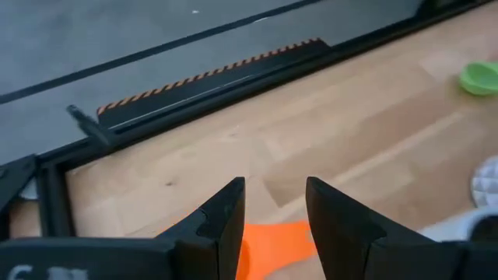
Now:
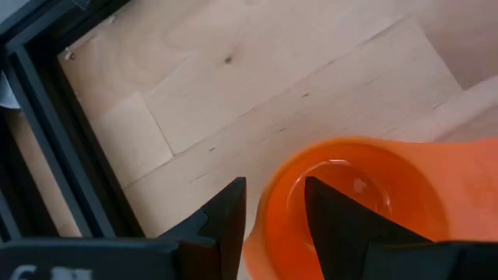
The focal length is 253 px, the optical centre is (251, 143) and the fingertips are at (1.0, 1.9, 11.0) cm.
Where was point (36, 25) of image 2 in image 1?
[68, 155]
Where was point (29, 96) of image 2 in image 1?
[47, 192]
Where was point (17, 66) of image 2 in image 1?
[45, 175]
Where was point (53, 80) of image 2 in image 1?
[62, 185]
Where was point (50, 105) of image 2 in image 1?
[58, 198]
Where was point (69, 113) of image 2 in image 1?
[65, 204]
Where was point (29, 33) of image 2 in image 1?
[61, 159]
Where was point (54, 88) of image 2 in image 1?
[62, 189]
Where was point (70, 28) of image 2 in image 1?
[83, 158]
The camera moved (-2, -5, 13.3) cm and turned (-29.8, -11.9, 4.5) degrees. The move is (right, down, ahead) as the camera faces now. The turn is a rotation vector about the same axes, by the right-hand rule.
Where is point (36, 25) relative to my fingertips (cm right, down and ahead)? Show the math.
Same point in image 1: (68, 155)
Lens distortion: small
Without the rotation = (68, 155) rotated by (29.8, 11.9, -4.5) degrees = (122, 34)
Shift in x = 122 - 36 = 86 px
Pixels from centre = 122 - 251 = -129 px
Depth = (focal length * move right - pixels from centre * move ahead) / shift = (253 * (-2) - (-129) * 13.3) / 86 = (-506 - (-1715.7)) / 86 = 1209.7 / 86 = 14.1 cm
Right of the camera: about -12.2 cm
Down from the camera: about -6.7 cm
From the fingertips = (right, down, depth) - fingertips = (-12.2, -6.7, 14.1) - (1.0, 1.9, 11.0) = (-13.2, -8.6, 3.1) cm
Between the fingers? no
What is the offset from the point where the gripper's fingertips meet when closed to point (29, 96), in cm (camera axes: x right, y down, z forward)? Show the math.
Same point in image 1: (47, 192)
Lens distortion: small
Without the rotation = (47, 192) rotated by (29.8, 11.9, -4.5) degrees = (118, 71)
Shift in x = 118 - 29 = 89 px
Pixels from centre = 118 - 251 = -133 px
Depth = (focal length * move right - pixels from centre * move ahead) / shift = (253 * (-2) - (-133) * 13.3) / 89 = (-506 - (-1768.9)) / 89 = 1262.9 / 89 = 14.2 cm
Right of the camera: about -12.6 cm
Down from the camera: about -2.7 cm
From the fingertips = (right, down, depth) - fingertips = (-12.6, -2.7, 14.2) - (1.0, 1.9, 11.0) = (-13.6, -4.6, 3.2) cm
Between the fingers? no
